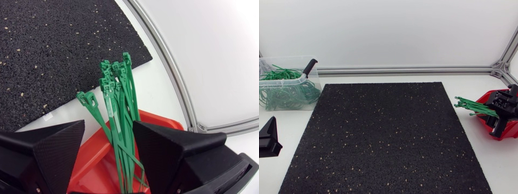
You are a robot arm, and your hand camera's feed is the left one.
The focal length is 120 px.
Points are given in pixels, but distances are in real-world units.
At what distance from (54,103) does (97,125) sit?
8.3cm

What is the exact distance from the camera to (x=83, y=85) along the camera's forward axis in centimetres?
18.8

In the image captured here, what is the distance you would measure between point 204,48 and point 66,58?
0.42 metres

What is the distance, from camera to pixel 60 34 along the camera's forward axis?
0.17m

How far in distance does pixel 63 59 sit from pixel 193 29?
412 mm

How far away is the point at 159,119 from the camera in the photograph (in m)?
0.16

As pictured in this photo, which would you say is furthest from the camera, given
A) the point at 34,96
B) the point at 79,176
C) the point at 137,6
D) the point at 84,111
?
the point at 137,6

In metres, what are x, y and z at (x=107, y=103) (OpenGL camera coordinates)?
(-0.024, -0.007, -0.133)

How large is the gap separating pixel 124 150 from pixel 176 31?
42.2cm

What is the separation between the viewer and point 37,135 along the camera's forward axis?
0.05 m

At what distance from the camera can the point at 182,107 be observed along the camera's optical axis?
17.85 inches

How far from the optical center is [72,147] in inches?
3.28

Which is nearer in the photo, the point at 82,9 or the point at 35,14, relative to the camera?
the point at 35,14

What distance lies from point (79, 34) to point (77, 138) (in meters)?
0.20

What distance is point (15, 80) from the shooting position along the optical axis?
4.42 inches

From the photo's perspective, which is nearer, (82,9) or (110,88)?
(110,88)

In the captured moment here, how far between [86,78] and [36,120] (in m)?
0.11

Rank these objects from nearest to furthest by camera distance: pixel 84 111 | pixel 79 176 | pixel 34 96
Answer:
pixel 79 176 < pixel 34 96 < pixel 84 111

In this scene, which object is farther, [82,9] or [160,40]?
[160,40]

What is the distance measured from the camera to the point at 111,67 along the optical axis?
149mm

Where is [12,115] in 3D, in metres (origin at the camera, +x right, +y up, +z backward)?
(-0.149, -0.028, -0.103)

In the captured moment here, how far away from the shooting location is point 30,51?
131mm

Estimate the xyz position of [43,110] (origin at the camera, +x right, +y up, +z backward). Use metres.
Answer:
(-0.115, -0.020, -0.137)
